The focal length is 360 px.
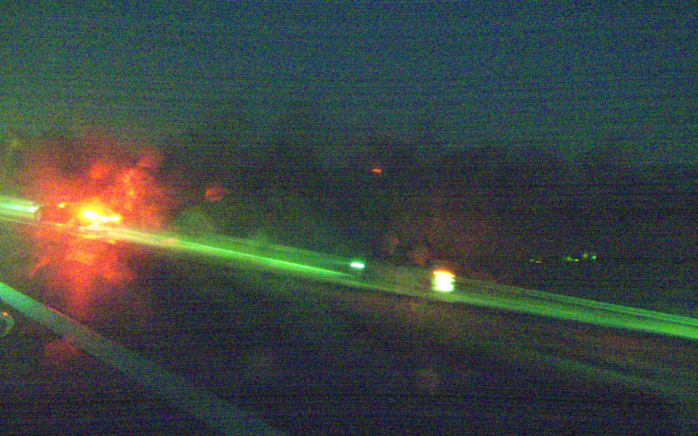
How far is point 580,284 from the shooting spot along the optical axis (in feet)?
76.2

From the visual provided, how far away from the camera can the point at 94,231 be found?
58.0 feet

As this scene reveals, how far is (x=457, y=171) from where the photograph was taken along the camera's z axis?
27397 millimetres

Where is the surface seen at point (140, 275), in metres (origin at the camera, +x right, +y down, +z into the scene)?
(-4.29, 0.93, 7.31)

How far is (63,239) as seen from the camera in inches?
453

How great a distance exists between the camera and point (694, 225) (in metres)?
22.6

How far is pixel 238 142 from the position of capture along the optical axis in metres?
35.1

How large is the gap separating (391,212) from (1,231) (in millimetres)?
25482

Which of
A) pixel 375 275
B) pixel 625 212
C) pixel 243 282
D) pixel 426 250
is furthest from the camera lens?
pixel 426 250

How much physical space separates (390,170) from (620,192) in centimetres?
1594

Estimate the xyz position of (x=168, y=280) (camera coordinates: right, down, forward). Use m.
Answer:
(-3.74, 1.04, 7.36)

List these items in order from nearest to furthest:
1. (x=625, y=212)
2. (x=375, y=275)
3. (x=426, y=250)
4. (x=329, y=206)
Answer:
(x=375, y=275) < (x=625, y=212) < (x=426, y=250) < (x=329, y=206)

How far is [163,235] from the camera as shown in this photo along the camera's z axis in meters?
28.5

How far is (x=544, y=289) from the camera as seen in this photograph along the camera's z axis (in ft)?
74.2

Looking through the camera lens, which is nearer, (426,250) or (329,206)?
(426,250)

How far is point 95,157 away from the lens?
4319cm

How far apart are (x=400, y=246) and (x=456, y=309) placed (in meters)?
18.9

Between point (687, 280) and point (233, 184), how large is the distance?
36799 mm

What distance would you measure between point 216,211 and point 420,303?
33162mm

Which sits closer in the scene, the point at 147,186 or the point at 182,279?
the point at 182,279

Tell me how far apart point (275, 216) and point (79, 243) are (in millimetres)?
22180

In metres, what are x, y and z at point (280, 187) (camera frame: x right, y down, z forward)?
(-7.49, -4.13, 38.41)

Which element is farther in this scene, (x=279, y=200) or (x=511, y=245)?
(x=279, y=200)
